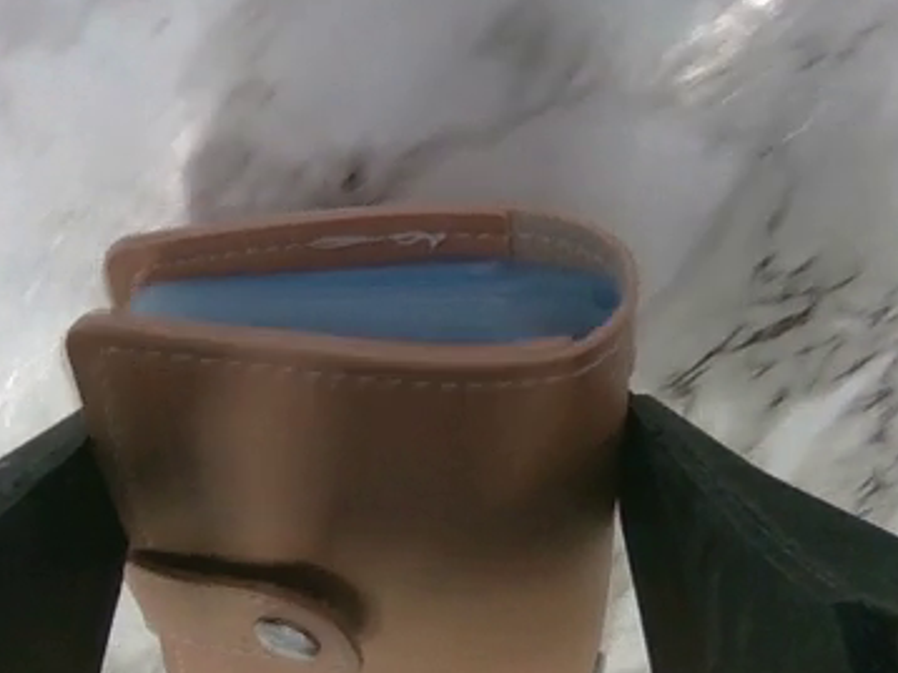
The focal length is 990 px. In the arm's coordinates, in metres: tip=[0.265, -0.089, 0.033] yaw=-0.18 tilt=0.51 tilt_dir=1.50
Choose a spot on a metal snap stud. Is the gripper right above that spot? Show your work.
Metal snap stud: at (279, 636)
Where the gripper would land: (380, 422)
Gap right in the image ≈ -0.013 m
Gap up in the image ≈ -0.022 m
Image right, in the arm's axes = (cos(yaw), sin(yaw)) = (cos(-0.18), sin(-0.18)) = (0.984, -0.179)
Image up, in the arm's axes = (-sin(yaw), cos(yaw)) = (0.179, 0.984)
Move = gap right * image right + gap up * image up = -0.013 * (0.984, -0.179) + (-0.022) * (0.179, 0.984) = (-0.017, -0.019) m
Goal = tip + move = (0.265, -0.089) + (-0.017, -0.019) = (0.248, -0.108) m
Length of the move = sqrt((-0.017)^2 + (-0.019)^2) = 0.025 m
Lined up (within 0.02 m)? 0.025 >= 0.02, so no
